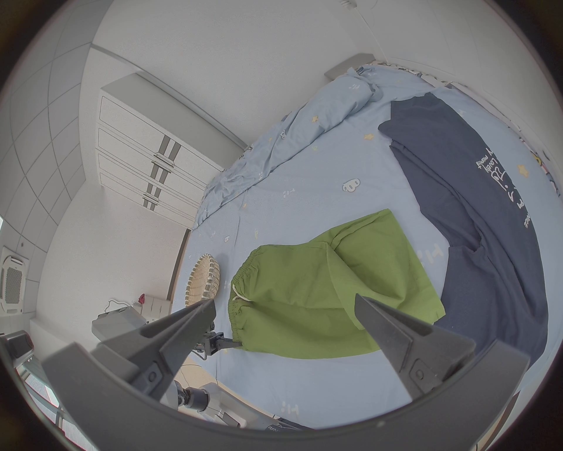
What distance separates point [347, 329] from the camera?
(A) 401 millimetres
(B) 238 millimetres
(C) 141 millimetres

B

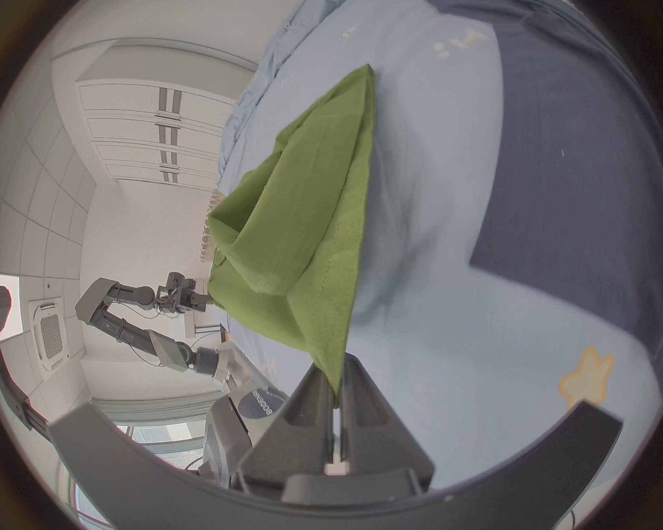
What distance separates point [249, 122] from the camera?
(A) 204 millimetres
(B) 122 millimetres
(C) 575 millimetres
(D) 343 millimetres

C

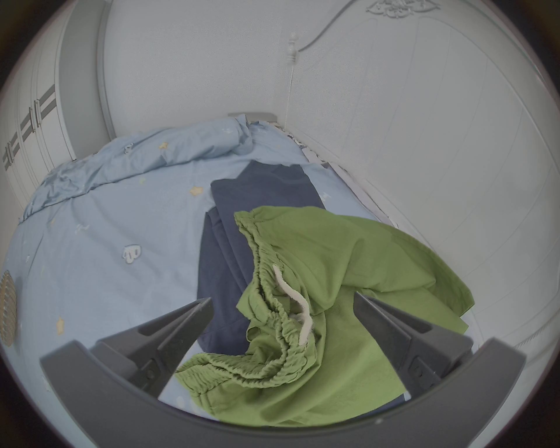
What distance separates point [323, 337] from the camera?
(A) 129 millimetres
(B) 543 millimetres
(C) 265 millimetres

A

